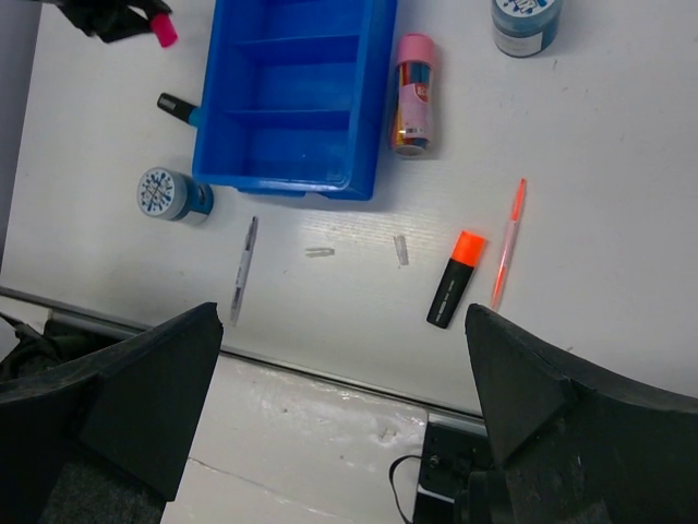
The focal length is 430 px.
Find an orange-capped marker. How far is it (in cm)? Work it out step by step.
Pixel: (469, 250)
Opposite edges: (434, 325), (476, 234)
Apparent size = √((476 - 434)² + (325 - 234)²) = 100 px
Real size ≈ 10.5 cm
Depth = focal length · real size / apparent size = 430 · 10.5 / 100 = 45.1 cm
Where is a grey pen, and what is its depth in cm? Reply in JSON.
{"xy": [243, 270], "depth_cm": 55.7}
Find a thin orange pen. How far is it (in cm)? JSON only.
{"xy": [513, 229], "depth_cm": 43.8}
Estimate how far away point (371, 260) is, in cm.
49.7
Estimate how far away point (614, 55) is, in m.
0.419
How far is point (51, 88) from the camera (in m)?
0.707
